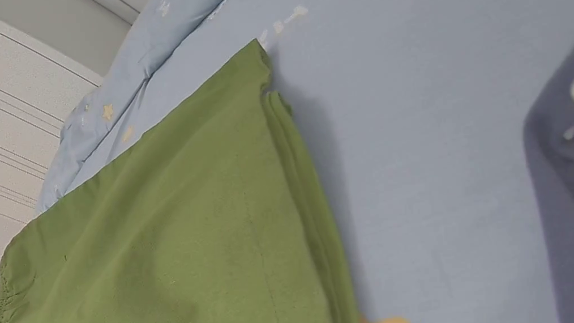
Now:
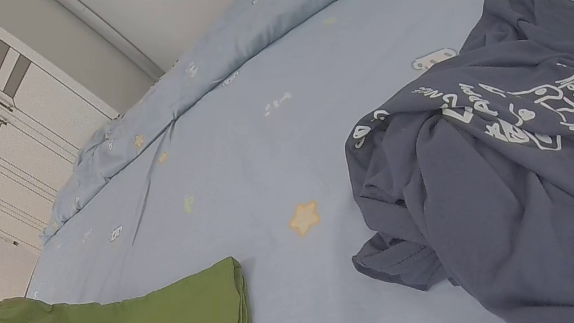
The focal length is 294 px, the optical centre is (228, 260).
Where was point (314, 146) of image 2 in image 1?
[375, 111]
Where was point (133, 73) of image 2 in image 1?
[123, 32]
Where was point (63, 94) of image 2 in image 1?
[40, 65]
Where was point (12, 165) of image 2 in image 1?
[2, 148]
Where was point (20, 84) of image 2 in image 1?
out of view
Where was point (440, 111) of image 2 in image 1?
out of view
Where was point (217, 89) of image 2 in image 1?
[198, 28]
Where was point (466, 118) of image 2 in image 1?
out of view
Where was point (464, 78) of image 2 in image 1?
out of view
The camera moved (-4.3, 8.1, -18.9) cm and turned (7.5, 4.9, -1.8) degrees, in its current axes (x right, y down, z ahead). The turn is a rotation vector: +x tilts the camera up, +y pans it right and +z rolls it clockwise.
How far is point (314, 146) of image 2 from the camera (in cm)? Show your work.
Match in image 1: (375, 111)
Lens distortion: too large to triangulate
Depth ≈ 30.1 cm
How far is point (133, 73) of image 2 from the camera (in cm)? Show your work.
Match in image 1: (123, 32)
Lens distortion: too large to triangulate
Depth ≈ 138.3 cm
